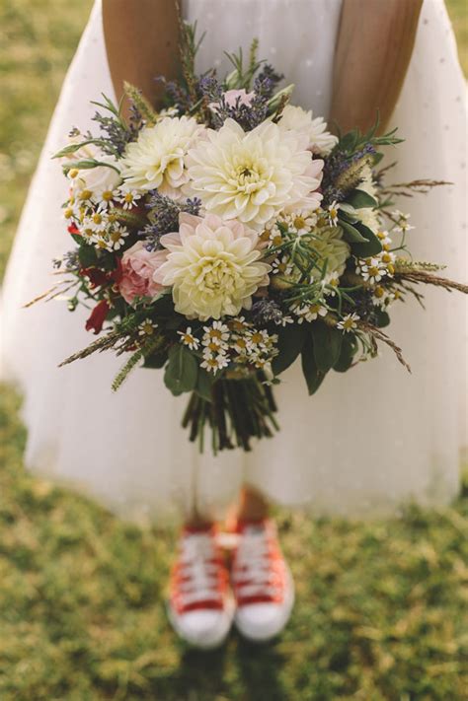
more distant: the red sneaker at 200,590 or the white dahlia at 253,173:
The red sneaker
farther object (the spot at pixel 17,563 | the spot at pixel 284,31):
The spot at pixel 17,563
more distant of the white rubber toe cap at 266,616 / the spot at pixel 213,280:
The white rubber toe cap at 266,616
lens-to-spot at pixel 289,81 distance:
107.9 centimetres
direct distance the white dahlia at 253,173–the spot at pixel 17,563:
75.7 centimetres
